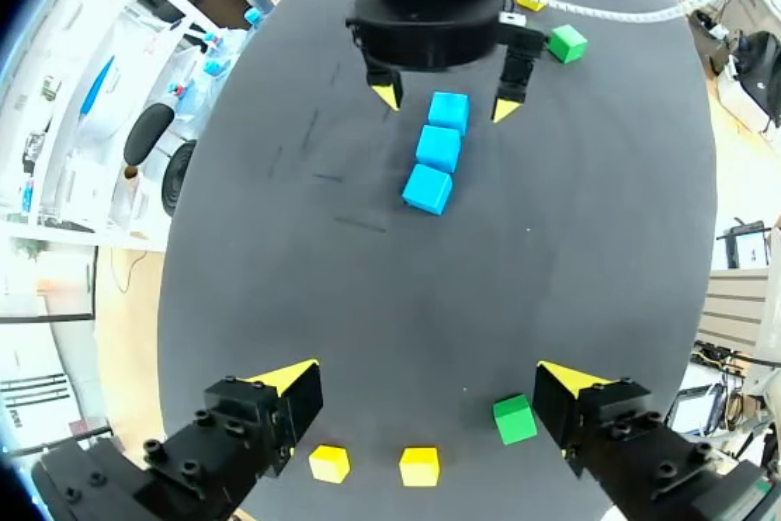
If this photo were placed immediately to the left of another photo, would the green cube at (x=514, y=419) be closer to the join than to this photo's outer edge? Answer in JSON.
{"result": "yes"}
Suppose the lens faces north horizontally: is the green cube at (x=514, y=419) more to the east or west of the image centre? Answer in JSON.
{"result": "east"}
